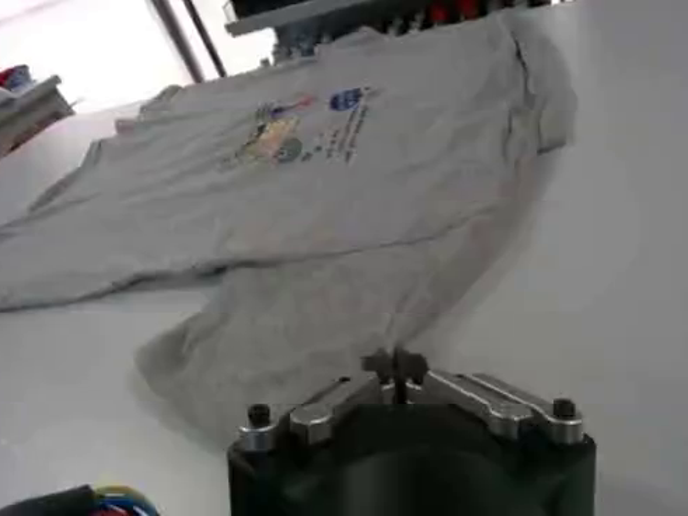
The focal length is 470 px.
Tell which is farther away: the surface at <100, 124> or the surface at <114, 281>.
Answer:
The surface at <100, 124>.
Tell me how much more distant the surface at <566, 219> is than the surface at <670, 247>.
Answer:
Approx. 0.034 m.
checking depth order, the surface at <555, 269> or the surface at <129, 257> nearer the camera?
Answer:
The surface at <555, 269>.
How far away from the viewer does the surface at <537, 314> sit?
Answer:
Approx. 0.202 m.
